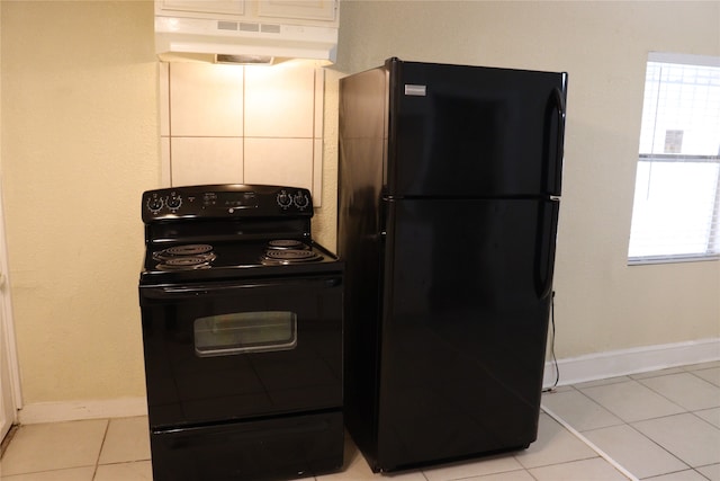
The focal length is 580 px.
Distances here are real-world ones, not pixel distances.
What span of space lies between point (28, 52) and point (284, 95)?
0.96m

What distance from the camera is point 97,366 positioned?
97.3 inches

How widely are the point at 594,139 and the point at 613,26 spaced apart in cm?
55

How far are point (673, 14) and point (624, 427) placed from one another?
2.05 m

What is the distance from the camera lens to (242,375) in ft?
6.40

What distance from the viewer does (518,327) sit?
2.21 meters

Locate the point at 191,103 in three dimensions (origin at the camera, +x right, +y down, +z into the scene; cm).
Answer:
(-68, -55, 233)

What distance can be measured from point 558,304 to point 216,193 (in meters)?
1.83

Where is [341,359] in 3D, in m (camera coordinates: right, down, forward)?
(-0.07, 0.42, 2.05)

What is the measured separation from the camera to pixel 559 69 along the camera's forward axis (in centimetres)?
278

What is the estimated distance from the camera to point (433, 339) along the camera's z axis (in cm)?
210

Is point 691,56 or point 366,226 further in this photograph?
point 691,56

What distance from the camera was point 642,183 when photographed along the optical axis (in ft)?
10.3

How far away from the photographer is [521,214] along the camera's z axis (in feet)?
6.98

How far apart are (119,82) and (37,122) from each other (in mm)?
343

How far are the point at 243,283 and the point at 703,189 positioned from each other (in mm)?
2749

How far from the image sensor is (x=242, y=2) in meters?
1.94

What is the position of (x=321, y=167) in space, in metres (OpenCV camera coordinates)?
(-0.17, -0.32, 2.52)

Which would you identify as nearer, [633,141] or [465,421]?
[465,421]

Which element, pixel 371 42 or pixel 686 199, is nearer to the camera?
pixel 371 42

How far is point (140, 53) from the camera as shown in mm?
2270
